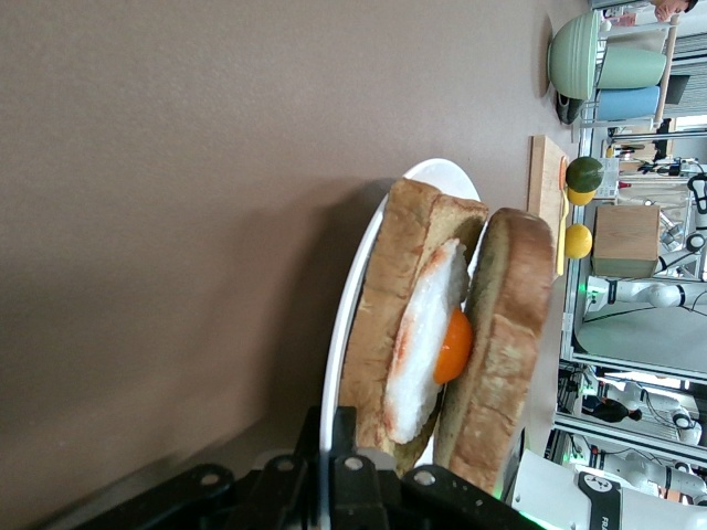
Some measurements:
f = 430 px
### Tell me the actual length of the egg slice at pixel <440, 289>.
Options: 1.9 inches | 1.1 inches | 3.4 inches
3.4 inches

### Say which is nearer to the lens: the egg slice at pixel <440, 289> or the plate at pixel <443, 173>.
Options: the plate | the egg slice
the egg slice

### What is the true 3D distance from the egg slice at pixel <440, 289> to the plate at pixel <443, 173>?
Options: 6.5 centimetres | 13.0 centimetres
6.5 centimetres

